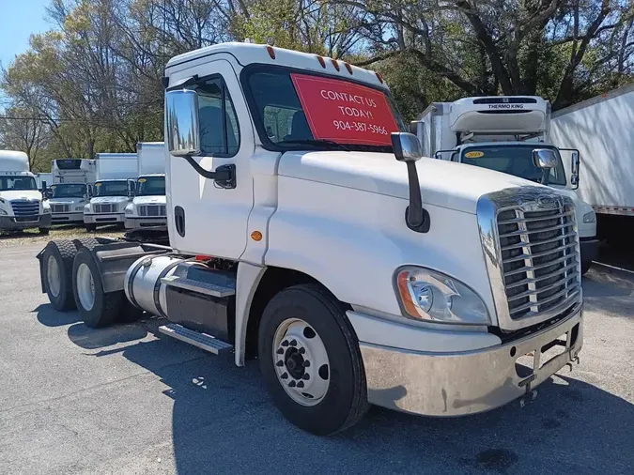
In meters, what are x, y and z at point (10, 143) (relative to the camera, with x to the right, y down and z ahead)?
(-30.24, -9.32, 57.03)

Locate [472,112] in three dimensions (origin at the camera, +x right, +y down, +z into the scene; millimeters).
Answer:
(3016, -2426, 11172)

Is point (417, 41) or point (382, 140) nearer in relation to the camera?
point (382, 140)

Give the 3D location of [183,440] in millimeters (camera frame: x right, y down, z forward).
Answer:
(-945, 1442, 4094)

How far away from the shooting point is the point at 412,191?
349 centimetres

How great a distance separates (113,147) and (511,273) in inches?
1761

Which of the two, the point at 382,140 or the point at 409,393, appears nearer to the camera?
the point at 409,393

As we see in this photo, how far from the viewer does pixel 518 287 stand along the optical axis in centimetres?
355

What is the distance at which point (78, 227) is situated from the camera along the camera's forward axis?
2553 centimetres

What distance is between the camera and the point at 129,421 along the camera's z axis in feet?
14.5

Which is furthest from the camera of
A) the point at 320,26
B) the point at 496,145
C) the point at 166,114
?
the point at 320,26

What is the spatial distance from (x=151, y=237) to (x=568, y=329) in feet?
22.9

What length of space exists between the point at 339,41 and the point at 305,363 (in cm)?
2163

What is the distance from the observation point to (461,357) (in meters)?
3.28

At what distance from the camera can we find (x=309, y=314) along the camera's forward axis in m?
3.87

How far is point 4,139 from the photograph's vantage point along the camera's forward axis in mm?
56094

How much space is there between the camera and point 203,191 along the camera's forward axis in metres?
4.96

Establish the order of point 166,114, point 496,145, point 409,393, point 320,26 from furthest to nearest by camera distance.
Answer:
point 320,26, point 496,145, point 166,114, point 409,393

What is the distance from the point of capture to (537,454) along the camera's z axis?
3.78 metres

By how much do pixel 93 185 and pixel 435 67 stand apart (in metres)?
14.7

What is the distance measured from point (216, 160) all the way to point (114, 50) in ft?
105

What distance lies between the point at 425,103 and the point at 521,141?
1312cm

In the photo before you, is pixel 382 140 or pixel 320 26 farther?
pixel 320 26
